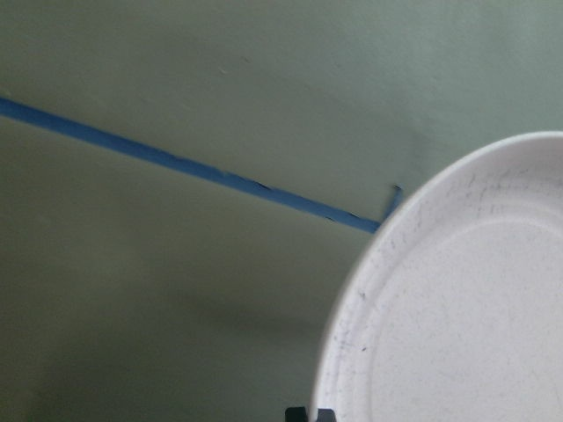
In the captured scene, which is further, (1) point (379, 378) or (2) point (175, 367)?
(2) point (175, 367)

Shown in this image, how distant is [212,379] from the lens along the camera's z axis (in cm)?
28.2

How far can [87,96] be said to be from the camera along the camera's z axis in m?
0.25

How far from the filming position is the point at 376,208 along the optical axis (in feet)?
1.04

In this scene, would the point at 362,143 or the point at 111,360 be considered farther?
the point at 362,143

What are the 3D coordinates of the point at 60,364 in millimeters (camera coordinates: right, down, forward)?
(-135, 92, 249)

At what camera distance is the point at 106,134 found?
25.3 cm

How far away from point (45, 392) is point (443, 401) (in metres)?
0.23

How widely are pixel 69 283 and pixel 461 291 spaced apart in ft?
0.73

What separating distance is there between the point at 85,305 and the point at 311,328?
0.509 ft

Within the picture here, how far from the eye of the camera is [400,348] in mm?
188

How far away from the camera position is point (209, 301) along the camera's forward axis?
0.913 ft

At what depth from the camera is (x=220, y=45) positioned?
27.3 cm

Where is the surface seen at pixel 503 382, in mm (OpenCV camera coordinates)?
(110, 84, 202)

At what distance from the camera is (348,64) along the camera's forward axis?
304 millimetres

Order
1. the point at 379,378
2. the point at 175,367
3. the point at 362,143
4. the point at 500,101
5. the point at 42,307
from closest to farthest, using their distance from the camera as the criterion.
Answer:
the point at 379,378, the point at 42,307, the point at 175,367, the point at 362,143, the point at 500,101

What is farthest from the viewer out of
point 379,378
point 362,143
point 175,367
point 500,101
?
point 500,101

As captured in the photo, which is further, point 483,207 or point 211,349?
point 211,349

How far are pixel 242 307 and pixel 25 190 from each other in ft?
0.50

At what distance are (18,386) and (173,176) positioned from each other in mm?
156

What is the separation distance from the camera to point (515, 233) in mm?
208

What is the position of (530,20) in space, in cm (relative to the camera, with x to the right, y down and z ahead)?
(21.9, -17.0, 35.9)

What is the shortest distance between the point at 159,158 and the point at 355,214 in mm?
148
